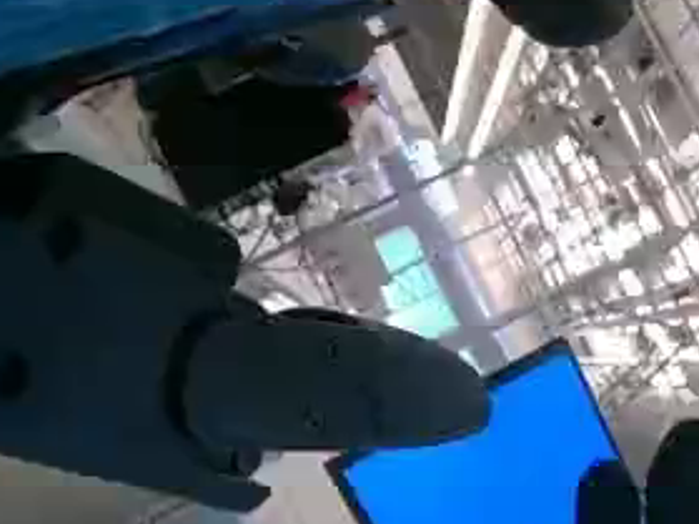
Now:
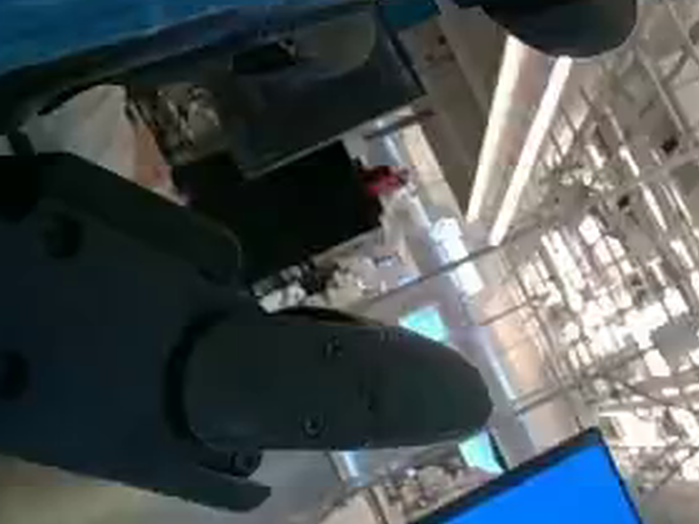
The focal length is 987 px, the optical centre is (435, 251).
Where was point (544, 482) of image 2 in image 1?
[515, 396]
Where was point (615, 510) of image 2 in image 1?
[585, 424]
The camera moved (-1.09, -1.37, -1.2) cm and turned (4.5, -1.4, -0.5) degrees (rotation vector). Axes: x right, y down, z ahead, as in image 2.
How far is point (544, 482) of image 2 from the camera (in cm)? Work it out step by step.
Match in image 1: (515, 396)
Lens distortion: small
With the camera's turn undone = (515, 396) rotated by (-4.5, 1.4, 0.5) degrees = (539, 478)
Disparity in x = 539 - 544 = -5 px, too small to triangulate
Depth ≈ 114.9 cm
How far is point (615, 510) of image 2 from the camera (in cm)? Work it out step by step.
Match in image 1: (585, 424)
Lens distortion: small
With the camera's turn undone = (585, 424) rotated by (-4.5, 1.4, 0.5) degrees = (611, 508)
Disparity in x = 611 - 615 = -4 px, too small to triangulate
Depth ≈ 116.9 cm
